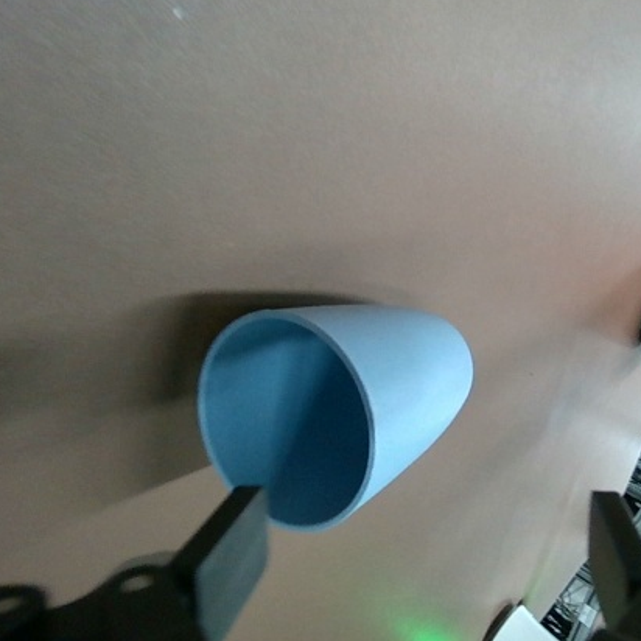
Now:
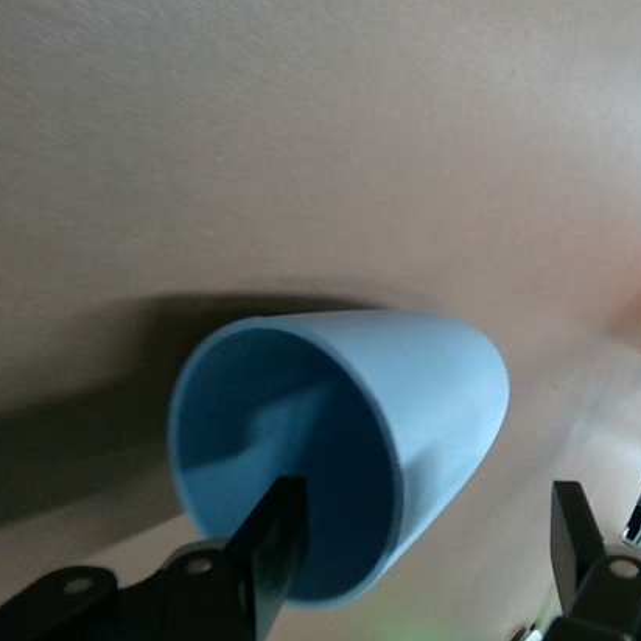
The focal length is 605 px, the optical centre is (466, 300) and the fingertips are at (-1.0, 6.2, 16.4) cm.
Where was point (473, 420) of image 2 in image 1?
[437, 402]
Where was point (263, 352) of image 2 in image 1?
[272, 336]
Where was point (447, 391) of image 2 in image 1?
[416, 376]
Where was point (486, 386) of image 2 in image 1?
[451, 372]
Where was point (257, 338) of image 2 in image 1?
[267, 327]
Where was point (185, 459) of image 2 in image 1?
[212, 426]
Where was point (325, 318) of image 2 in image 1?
[322, 308]
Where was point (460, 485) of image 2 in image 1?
[422, 456]
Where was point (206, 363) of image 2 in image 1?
[226, 347]
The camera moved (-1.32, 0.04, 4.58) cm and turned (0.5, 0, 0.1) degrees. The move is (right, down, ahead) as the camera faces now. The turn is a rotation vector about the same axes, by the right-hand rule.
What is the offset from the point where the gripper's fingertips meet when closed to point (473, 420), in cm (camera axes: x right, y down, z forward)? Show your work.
In image 1: (437, 402)
Lens distortion: small
Without the rotation = (437, 402) rotated by (-0.5, 0, -0.1) degrees = (437, 407)
Disparity in x = 437 - 473 = -36 px
Pixels from centre = 437 - 466 = -29 px
Depth = (focal length · move right - pixels from centre · move ahead) / disparity = (605 · (-1.32) - (-29) · 4.58) / (-36) = (-798.6 - (-132.82)) / (-36) = -665.78 / (-36) = 18.5 cm
Right of the camera = (x - centre x) · depth / focal length = (473 - 466) · 18.5 / 605 = 0.2 cm
Down from the camera = (y - centre y) · depth / focal length = (420 - 300) · 18.5 / 605 = 3.7 cm
From the fingertips = (right, down, depth) - fingertips = (0.2, 3.7, 18.5) - (-1.0, 6.2, 16.4) = (1.2, -2.5, 2.1) cm
Between the fingers? no
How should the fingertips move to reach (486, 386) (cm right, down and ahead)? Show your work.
In image 1: (451, 372)
Lens distortion: small
Without the rotation = (451, 372) rotated by (-0.5, 0, -0.1) degrees = (451, 377)
Disparity in x = 451 - 486 = -35 px
Pixels from centre = 451 - 466 = -15 px
Depth = (focal length · move right - pixels from centre · move ahead) / disparity = (605 · (-1.32) - (-15) · 4.58) / (-35) = (-798.6 - (-68.7)) / (-35) = -729.9 / (-35) = 20.9 cm
Right of the camera = (x - centre x) · depth / focal length = (486 - 466) · 20.9 / 605 = 0.7 cm
Down from the camera = (y - centre y) · depth / focal length = (386 - 300) · 20.9 / 605 = 3.0 cm
From the fingertips = (right, down, depth) - fingertips = (0.7, 3.0, 20.9) - (-1.0, 6.2, 16.4) = (1.7, -3.2, 4.5) cm
Between the fingers? no
